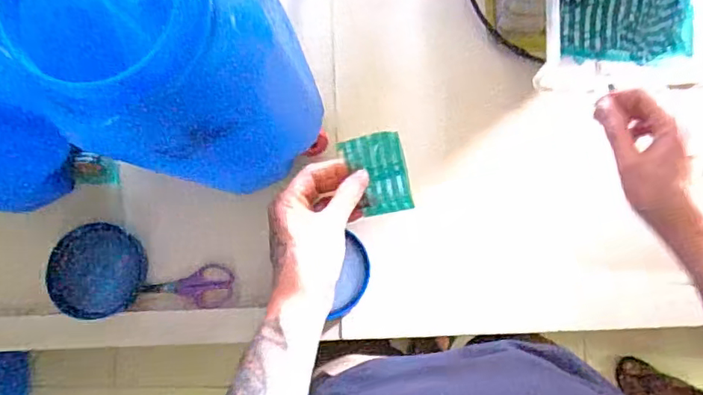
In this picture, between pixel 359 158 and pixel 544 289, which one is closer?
pixel 359 158

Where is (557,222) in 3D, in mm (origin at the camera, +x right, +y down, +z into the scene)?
(263, 32, 665)

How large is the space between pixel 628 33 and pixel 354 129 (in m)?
0.362

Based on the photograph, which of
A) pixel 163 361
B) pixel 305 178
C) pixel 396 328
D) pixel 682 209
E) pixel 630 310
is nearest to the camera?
pixel 682 209

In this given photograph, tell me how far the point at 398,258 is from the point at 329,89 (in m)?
0.246

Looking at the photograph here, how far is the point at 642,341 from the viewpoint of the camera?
1.212 m

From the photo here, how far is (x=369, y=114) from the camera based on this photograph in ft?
2.394

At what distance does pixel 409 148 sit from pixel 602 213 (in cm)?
25.9

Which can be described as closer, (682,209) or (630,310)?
(682,209)

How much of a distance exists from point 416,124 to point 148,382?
1.203 metres

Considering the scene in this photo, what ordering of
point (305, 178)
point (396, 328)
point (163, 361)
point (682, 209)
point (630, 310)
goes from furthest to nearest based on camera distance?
point (163, 361)
point (396, 328)
point (630, 310)
point (305, 178)
point (682, 209)

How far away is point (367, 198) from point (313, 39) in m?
0.338

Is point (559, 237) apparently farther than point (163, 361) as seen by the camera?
No

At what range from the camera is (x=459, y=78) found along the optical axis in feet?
2.334

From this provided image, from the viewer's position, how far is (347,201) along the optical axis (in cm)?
45.2

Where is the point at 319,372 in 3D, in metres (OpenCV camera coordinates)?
(-0.039, 0.217, 0.664)

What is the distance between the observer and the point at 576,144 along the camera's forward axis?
647 millimetres

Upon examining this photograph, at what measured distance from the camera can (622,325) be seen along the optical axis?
62.4 centimetres

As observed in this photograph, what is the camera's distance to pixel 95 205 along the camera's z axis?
0.725 meters

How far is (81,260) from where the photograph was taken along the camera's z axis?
71.6cm

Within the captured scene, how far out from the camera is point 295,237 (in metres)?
0.428

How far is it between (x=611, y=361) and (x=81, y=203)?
1.183 metres

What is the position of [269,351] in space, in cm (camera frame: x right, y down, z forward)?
(-5.9, 11.1, 39.0)
